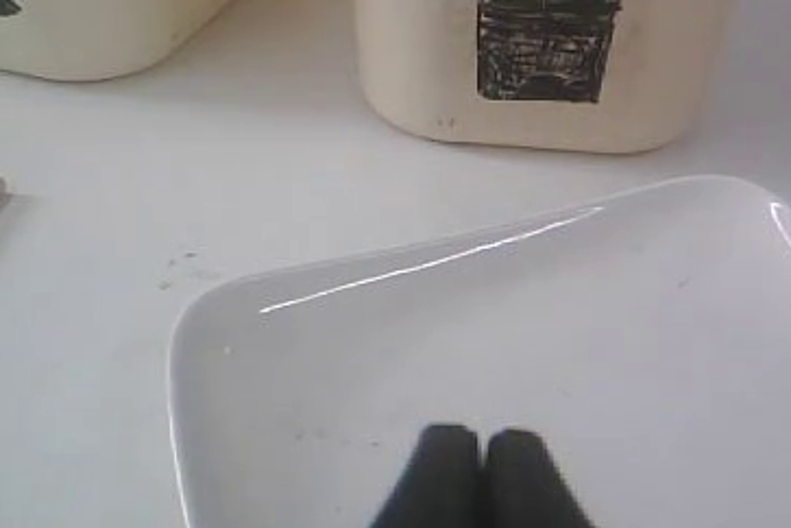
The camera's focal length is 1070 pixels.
1. Tell me if the large white plate near 702,326 is further right than the fingers. Yes or no?
yes
2. How much does the wrist need to advance for the fingertips to be even with the large white plate near 702,326?
9.6 inches
